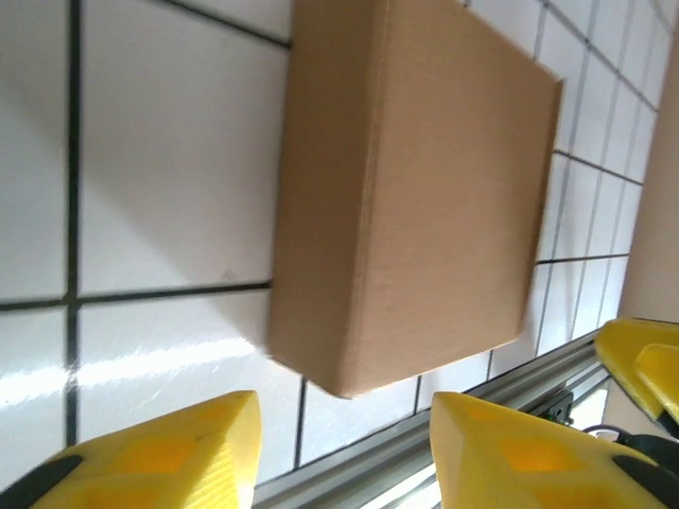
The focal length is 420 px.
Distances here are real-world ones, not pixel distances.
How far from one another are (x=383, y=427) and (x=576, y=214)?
1.025ft

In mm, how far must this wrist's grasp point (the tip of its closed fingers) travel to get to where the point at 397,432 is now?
200

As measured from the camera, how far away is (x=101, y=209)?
13.5 cm

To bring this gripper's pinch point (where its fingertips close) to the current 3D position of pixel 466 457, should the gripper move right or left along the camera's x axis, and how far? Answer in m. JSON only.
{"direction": "right", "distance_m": 0.020}

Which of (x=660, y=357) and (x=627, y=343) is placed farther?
(x=627, y=343)

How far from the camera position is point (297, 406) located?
0.209 m

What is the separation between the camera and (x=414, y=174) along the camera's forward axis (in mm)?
160

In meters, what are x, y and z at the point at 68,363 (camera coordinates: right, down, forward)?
(-0.088, 0.035, 0.136)

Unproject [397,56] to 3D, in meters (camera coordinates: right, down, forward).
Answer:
(0.020, -0.068, 0.142)

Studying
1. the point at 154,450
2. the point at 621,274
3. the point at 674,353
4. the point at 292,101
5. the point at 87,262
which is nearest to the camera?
the point at 154,450

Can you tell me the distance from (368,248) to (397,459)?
19.1cm

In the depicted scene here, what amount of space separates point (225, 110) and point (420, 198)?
82 millimetres

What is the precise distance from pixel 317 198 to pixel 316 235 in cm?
1.4

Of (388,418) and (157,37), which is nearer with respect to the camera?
(157,37)

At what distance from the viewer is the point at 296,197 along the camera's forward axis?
0.557 feet

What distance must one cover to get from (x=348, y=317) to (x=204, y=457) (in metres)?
0.094

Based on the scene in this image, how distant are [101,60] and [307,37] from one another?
0.247ft

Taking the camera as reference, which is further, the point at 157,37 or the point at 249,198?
the point at 249,198

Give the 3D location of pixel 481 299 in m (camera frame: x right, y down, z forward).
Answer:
(0.073, 0.022, 0.214)

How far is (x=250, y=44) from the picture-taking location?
0.524 ft

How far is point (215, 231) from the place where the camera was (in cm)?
16.4

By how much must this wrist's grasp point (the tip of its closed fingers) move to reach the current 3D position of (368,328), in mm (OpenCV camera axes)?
(10, -7, 64)

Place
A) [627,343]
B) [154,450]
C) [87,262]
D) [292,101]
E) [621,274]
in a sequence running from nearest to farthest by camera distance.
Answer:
[154,450]
[87,262]
[292,101]
[627,343]
[621,274]

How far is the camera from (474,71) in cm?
17.6

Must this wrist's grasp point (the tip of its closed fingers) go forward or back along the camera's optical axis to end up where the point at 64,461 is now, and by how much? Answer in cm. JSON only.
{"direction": "back", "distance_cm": 3.1}

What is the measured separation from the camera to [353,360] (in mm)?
156

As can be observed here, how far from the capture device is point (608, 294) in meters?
0.565
